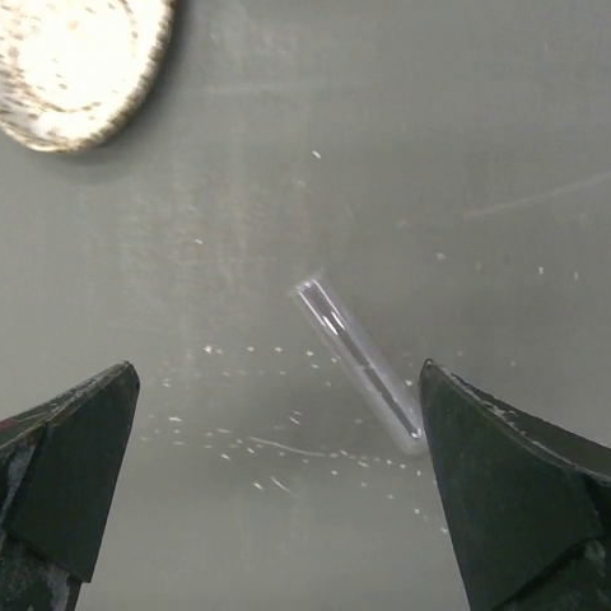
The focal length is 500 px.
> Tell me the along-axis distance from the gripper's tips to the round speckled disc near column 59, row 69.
around 0.173 m
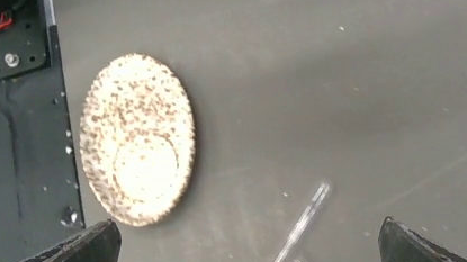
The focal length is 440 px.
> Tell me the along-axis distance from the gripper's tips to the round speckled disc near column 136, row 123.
around 0.231 m
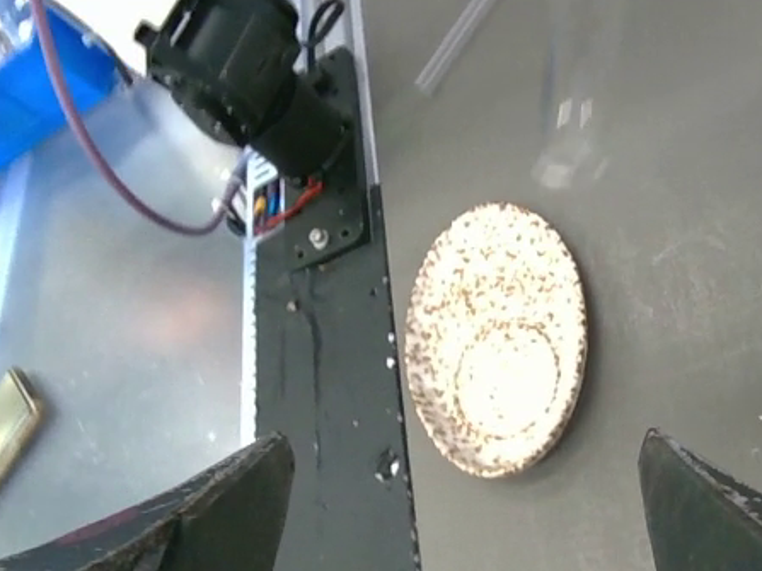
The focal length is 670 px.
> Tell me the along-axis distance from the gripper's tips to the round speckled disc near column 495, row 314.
around 0.192 m
